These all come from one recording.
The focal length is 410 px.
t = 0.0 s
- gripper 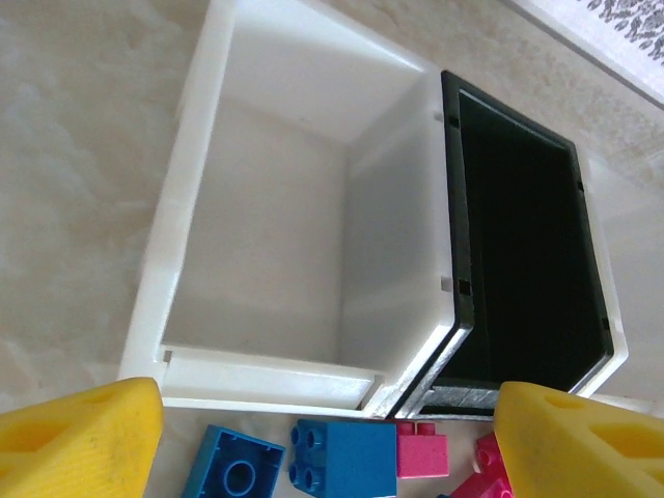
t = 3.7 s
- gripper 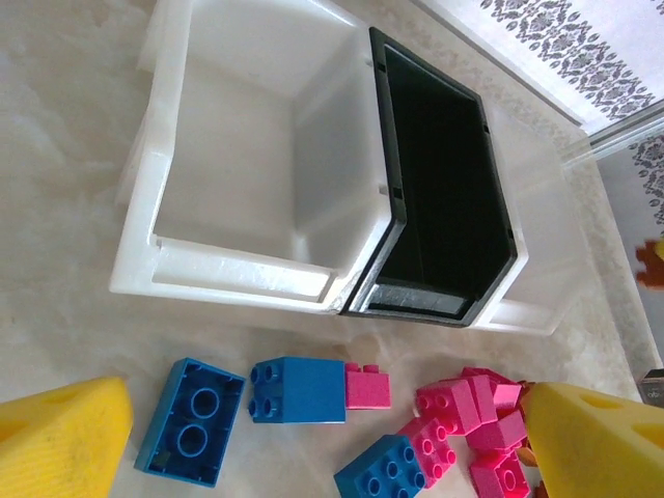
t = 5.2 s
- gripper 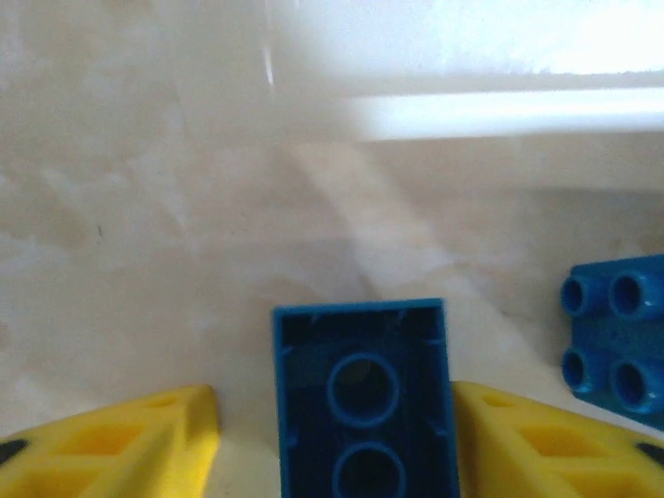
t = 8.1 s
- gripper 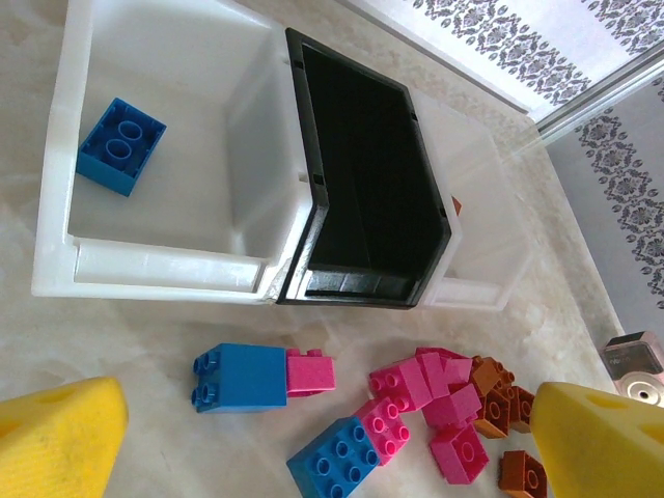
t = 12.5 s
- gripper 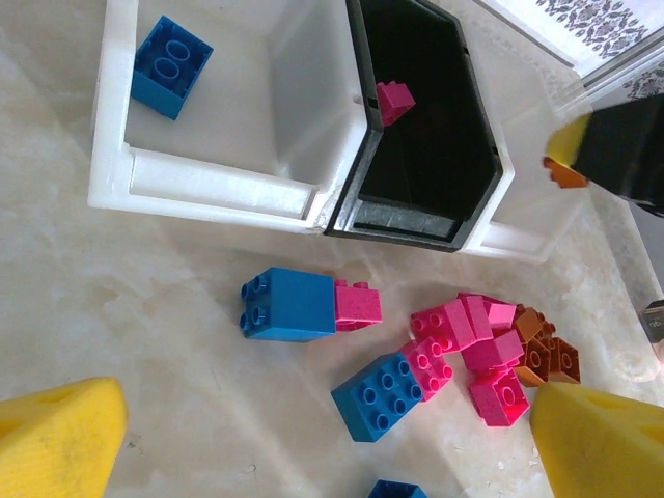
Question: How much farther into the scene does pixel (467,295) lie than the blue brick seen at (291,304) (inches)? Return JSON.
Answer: {"answer_in": 4.5}

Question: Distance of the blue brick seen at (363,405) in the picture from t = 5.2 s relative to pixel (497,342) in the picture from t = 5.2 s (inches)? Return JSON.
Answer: {"answer_in": 1.4}

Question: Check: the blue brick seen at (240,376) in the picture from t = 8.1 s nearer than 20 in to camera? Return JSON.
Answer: {"answer": true}

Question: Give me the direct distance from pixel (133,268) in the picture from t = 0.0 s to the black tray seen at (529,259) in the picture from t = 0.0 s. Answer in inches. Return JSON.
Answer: {"answer_in": 9.5}

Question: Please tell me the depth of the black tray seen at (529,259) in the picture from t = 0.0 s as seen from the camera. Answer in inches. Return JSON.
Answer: {"answer_in": 10.7}

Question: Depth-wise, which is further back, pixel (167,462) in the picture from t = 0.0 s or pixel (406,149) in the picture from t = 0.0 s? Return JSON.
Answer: {"answer": "pixel (406,149) in the picture from t = 0.0 s"}

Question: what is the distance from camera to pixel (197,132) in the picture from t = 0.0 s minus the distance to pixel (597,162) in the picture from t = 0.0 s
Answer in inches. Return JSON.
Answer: {"answer_in": -12.7}

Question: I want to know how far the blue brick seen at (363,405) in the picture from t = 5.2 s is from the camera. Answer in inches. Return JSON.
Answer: {"answer_in": 3.4}

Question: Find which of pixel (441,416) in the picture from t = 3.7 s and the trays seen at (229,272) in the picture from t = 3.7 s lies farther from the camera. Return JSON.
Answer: {"answer": "pixel (441,416) in the picture from t = 3.7 s"}

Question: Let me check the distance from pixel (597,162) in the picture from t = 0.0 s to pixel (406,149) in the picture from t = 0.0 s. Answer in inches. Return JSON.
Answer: {"answer_in": 14.6}

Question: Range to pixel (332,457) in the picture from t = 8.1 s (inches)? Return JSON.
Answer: {"answer_in": 9.2}

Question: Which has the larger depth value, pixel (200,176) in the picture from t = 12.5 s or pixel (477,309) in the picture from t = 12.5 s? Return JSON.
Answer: {"answer": "pixel (477,309) in the picture from t = 12.5 s"}

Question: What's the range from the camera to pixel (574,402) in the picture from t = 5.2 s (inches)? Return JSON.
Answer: {"answer_in": 3.7}

